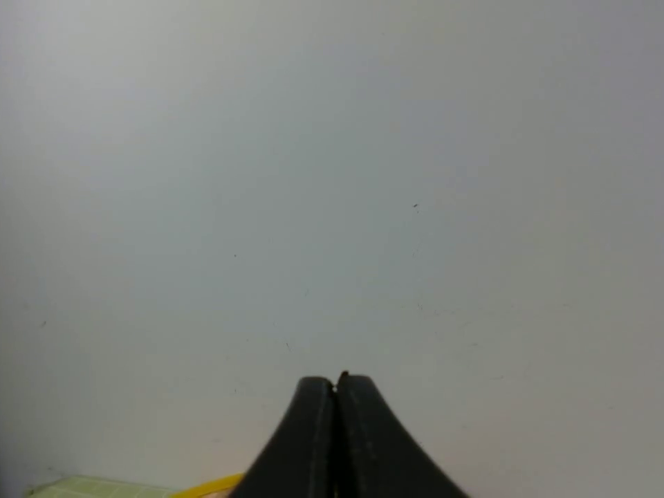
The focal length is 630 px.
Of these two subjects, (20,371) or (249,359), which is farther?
(20,371)

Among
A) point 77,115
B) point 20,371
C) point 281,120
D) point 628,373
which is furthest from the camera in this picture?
point 20,371

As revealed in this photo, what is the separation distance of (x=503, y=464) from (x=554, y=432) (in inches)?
2.87

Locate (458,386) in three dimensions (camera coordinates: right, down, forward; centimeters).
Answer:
(14.3, 15.7, 71.7)

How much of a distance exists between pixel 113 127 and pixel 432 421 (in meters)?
0.565

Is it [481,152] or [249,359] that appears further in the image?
[249,359]

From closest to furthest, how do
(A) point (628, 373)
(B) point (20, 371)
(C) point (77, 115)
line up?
1. (A) point (628, 373)
2. (C) point (77, 115)
3. (B) point (20, 371)

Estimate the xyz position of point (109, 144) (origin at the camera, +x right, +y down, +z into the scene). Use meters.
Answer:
(-0.304, -0.144, 0.856)

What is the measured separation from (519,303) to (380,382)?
0.646ft

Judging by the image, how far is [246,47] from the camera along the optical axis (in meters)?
0.740

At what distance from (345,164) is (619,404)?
0.381 m

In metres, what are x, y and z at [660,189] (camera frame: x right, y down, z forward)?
(0.302, -0.055, 0.591)

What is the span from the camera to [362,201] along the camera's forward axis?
0.720 meters

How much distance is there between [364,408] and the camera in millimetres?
101

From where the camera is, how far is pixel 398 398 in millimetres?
754

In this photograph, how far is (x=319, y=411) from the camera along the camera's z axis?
102 millimetres

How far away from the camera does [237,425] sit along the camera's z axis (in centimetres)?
87.8

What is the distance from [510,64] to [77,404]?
0.832 m

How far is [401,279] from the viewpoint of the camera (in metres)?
0.720

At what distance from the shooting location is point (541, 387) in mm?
674

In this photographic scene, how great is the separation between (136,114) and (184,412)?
1.411 ft

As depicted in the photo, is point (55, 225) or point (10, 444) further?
point (10, 444)

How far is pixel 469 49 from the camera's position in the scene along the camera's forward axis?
63.9 centimetres
